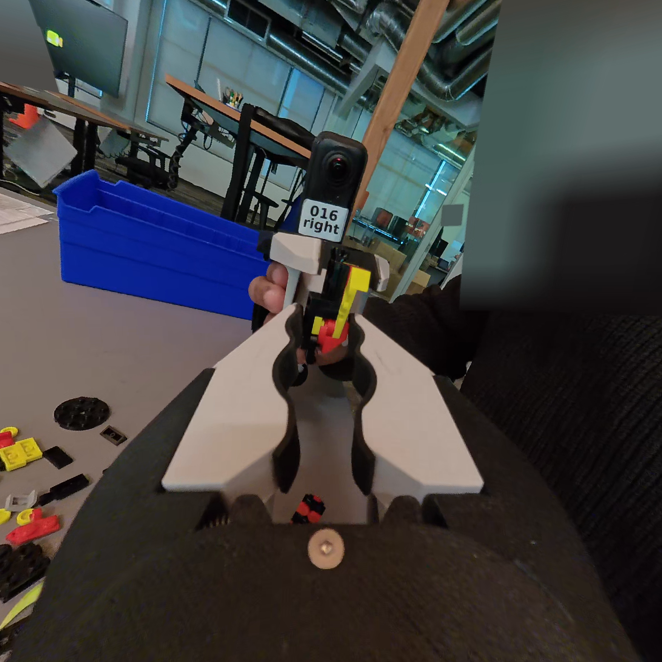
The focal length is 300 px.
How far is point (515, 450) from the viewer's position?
7.0 centimetres

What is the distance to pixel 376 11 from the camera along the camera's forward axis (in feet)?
10.150

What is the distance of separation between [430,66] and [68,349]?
167.50 inches

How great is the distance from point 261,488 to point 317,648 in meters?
0.031

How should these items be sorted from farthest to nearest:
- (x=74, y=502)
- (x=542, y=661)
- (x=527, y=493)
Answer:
(x=74, y=502), (x=527, y=493), (x=542, y=661)

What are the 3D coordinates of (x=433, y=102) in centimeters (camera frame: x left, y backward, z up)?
(-118.4, -359.7, 262.4)

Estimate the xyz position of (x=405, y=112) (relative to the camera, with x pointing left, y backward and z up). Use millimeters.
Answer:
(-1150, -4840, 3377)

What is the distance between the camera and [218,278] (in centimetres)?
42.6

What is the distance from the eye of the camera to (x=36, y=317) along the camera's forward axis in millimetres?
294

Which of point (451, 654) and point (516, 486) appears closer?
point (451, 654)

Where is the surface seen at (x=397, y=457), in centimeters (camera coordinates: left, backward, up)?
(-1.5, -6.8, -2.9)

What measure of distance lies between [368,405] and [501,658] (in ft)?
0.167

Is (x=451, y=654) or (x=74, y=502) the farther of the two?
(x=74, y=502)

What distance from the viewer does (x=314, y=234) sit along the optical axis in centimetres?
27.6

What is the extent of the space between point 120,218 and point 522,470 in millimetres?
422

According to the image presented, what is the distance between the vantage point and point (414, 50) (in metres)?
2.332

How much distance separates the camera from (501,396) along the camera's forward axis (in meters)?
0.245

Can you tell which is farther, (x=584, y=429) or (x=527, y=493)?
(x=584, y=429)

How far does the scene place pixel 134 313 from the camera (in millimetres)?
369

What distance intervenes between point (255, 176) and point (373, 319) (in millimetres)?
2527

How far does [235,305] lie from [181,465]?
41.5 centimetres

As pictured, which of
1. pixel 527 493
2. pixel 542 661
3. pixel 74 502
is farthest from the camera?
pixel 74 502

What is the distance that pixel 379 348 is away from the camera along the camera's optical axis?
105mm
